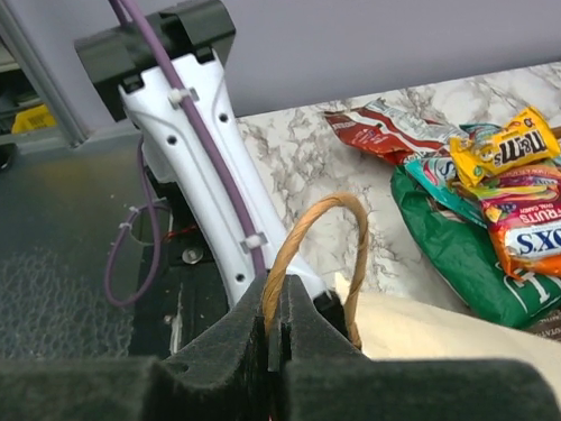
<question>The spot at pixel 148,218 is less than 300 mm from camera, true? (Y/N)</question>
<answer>N</answer>
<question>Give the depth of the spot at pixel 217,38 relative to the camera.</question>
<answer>approximately 269 mm</answer>
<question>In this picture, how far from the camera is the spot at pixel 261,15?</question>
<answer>approximately 765 mm</answer>
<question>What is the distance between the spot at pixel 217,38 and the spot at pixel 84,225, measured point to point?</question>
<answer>approximately 539 mm</answer>
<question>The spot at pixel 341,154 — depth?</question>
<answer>approximately 736 mm</answer>
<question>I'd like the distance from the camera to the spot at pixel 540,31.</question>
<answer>approximately 811 mm</answer>
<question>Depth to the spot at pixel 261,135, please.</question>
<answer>approximately 807 mm</answer>
